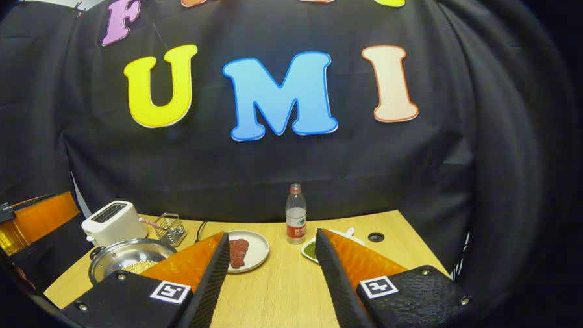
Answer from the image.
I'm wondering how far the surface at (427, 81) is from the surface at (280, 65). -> ~20.4 in.
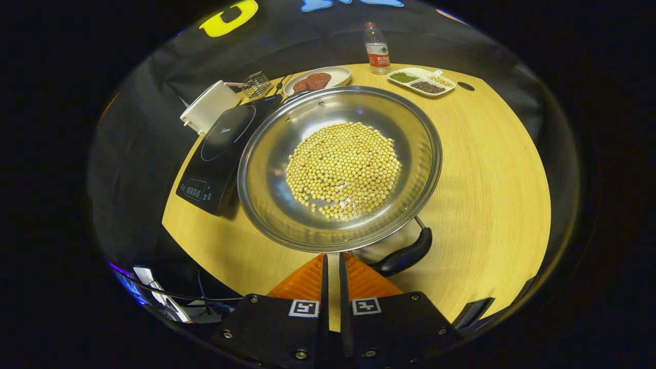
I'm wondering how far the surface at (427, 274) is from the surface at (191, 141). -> ~47.0 in.
